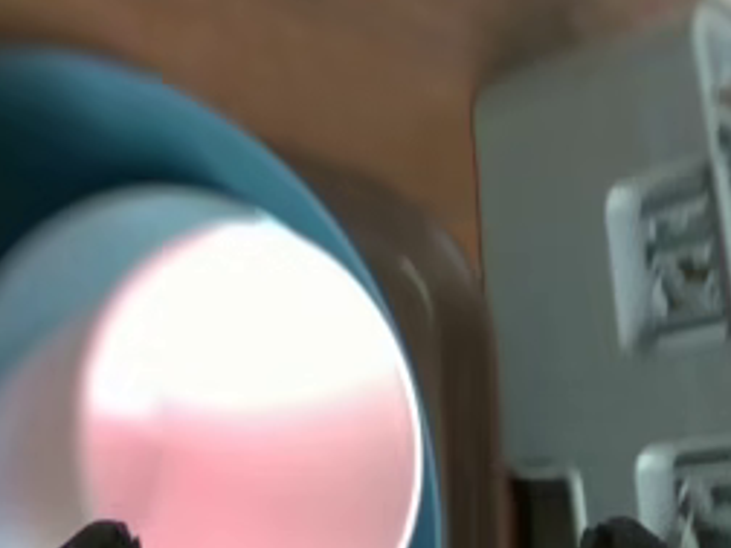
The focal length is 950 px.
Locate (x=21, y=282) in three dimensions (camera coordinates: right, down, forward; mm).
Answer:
(-68, 2, 185)

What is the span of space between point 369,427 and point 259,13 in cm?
18.5

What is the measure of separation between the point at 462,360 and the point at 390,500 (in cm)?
16.4

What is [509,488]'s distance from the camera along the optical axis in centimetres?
35.2

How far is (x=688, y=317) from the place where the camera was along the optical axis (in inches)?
12.76

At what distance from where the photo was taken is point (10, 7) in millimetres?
259

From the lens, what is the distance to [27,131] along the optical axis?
0.216 metres

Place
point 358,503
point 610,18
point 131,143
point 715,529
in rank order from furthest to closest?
point 610,18
point 715,529
point 131,143
point 358,503

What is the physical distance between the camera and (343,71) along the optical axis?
0.351m

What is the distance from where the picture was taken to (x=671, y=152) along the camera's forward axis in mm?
338

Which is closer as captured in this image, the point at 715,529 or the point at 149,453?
the point at 149,453

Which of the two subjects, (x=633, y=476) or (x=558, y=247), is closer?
(x=633, y=476)

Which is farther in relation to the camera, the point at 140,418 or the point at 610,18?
the point at 610,18

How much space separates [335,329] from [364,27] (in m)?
0.203

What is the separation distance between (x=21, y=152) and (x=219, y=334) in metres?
0.081

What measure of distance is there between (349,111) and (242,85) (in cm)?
5.0

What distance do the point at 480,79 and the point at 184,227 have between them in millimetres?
231

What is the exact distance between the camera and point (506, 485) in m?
0.351

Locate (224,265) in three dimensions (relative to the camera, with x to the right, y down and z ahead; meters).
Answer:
(-0.026, -0.002, 0.173)

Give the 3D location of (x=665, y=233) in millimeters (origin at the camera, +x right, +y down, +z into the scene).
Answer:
(108, -15, 340)

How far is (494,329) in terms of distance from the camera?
370 mm

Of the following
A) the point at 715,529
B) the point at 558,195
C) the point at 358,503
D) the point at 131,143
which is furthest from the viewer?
the point at 558,195

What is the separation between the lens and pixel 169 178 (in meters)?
0.237
